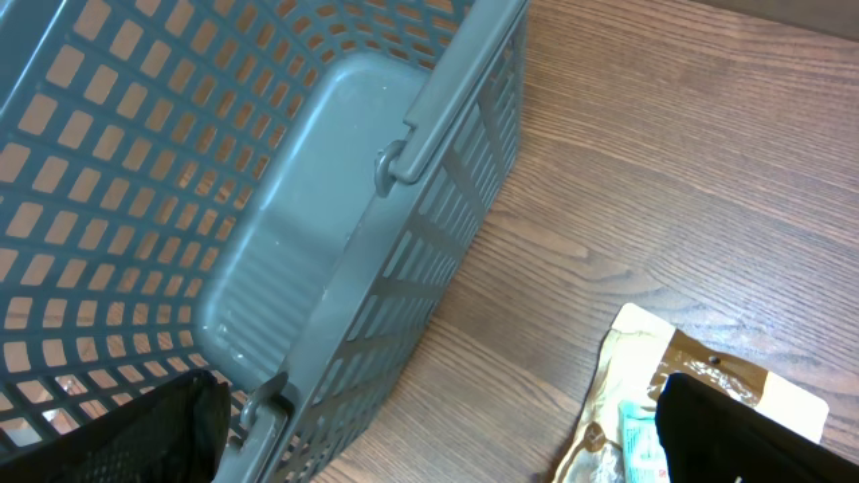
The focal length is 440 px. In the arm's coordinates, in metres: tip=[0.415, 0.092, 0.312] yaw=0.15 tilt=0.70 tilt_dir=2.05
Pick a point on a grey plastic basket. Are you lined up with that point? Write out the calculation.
Grey plastic basket: at (261, 145)
Spot straight below the gripper: (518, 347)
Gap right in the picture ≈ -0.247 m
Gap up in the picture ≈ 0.194 m
Picture right, in the arm's axes = (cos(yaw), sin(yaw)) = (cos(0.15), sin(0.15)) = (0.989, 0.149)
Picture up, in the arm's axes = (-sin(yaw), cos(yaw)) = (-0.149, 0.989)
Move = gap right × picture right + gap up × picture up = -0.247 × (0.989, 0.149) + 0.194 × (-0.149, 0.989) = (-0.273, 0.155) m
Goal = tip + move = (0.415, 0.092) + (-0.273, 0.155) = (0.142, 0.247) m
Length of the move = √((-0.273)² + 0.155²) = 0.314 m
Lined up (within 0.02 m)? 0.314 ≥ 0.02, so no
